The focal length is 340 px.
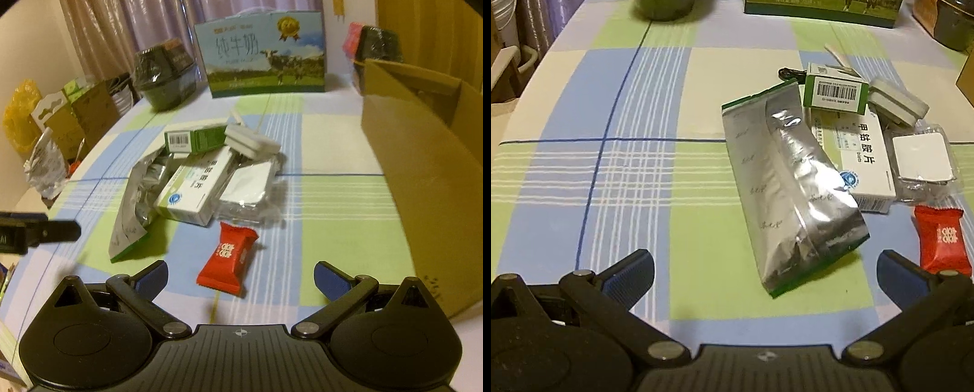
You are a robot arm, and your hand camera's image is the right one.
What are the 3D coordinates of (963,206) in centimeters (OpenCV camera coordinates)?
(23.5, 1.5, 29.0)

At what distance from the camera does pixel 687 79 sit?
14.82 inches

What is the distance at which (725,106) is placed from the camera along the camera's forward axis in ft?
1.07

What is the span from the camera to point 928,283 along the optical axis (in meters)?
0.09

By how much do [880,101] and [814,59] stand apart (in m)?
0.15

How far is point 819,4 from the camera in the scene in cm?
47.4

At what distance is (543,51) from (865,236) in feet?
5.44

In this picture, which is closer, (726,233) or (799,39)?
(726,233)

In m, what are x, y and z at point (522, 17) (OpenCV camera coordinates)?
(-0.962, -0.760, 1.149)

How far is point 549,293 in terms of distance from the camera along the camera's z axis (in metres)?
0.09

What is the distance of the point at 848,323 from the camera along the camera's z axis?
0.735ft

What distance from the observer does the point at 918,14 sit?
539 millimetres

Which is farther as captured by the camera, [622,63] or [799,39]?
[799,39]

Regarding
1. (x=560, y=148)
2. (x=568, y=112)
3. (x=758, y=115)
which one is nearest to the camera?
(x=758, y=115)

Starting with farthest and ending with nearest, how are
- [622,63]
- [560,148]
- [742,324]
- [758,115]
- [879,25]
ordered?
1. [879,25]
2. [622,63]
3. [560,148]
4. [758,115]
5. [742,324]

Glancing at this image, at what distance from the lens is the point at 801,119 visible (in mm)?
260

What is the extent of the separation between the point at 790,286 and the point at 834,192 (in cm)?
7.4

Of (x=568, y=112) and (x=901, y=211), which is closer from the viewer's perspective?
(x=901, y=211)

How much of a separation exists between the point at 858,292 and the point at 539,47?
167.3 centimetres

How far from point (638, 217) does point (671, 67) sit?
21.0cm

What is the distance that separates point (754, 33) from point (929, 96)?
266mm

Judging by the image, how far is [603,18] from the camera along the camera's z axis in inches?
17.97

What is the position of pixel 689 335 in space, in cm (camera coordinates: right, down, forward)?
(-3.1, 9.4, 21.7)
